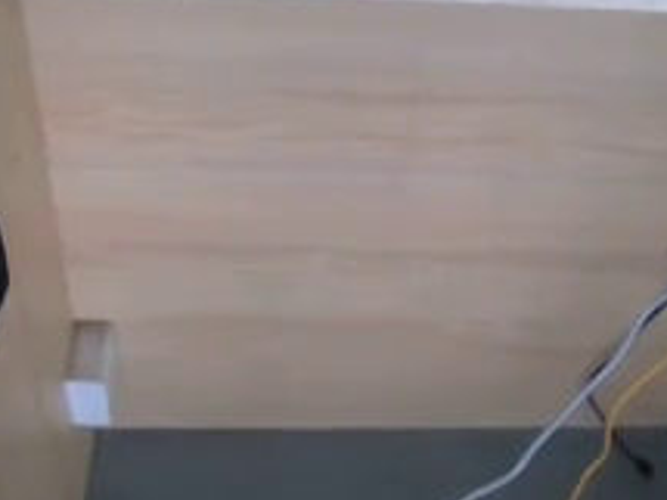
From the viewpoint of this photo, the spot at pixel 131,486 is 1.23 m away.
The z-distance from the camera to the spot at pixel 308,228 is 1.05 m.
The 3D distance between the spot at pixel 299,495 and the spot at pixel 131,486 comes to 0.20 m.
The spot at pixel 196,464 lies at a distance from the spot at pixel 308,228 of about 0.37 m.
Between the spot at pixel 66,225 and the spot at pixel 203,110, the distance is 0.20 m.
